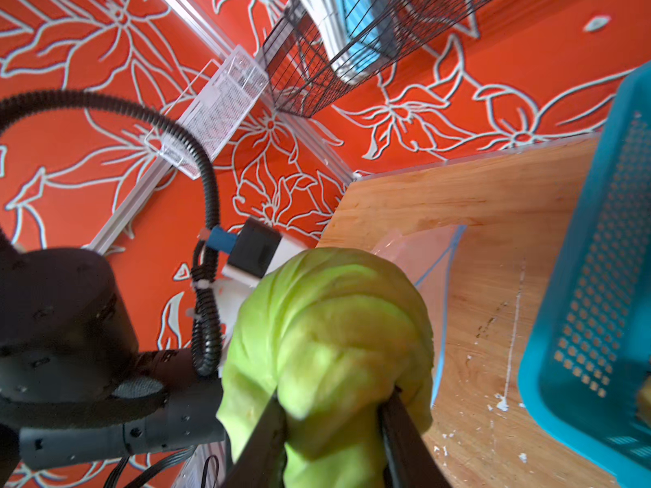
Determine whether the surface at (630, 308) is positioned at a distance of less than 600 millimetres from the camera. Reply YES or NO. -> YES
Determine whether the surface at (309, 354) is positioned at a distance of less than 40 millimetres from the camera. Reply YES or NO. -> NO
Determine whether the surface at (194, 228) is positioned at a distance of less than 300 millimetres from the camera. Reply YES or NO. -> NO
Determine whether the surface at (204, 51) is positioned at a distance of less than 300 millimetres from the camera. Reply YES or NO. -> NO
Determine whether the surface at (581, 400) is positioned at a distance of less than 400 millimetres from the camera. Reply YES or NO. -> YES
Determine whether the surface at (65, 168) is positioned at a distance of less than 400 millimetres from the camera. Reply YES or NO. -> NO
